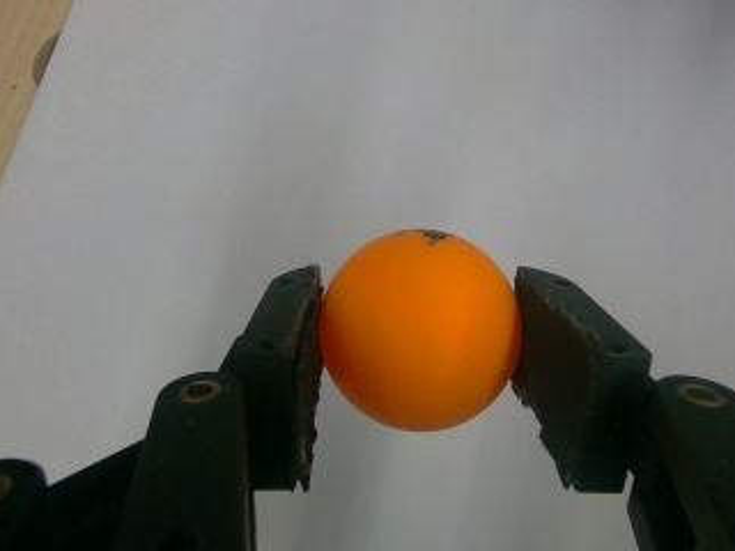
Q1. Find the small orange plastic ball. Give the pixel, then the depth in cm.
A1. (421, 334), 7.7 centimeters

